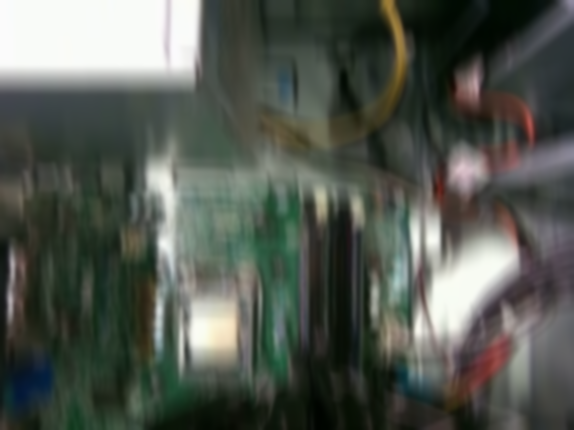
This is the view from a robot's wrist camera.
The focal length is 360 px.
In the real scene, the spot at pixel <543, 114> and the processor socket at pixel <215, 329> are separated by 9.3 inches, point to point.
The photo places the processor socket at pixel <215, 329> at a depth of 8.5 inches.
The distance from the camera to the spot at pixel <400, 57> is 6.3 inches.
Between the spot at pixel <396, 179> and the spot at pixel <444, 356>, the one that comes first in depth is the spot at pixel <444, 356>.
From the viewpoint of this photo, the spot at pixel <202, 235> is 8.8 inches away.
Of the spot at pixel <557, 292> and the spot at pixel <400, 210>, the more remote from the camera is the spot at pixel <400, 210>.
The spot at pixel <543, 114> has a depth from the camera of 8.2 inches.
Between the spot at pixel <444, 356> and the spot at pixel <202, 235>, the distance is 6.0 inches.
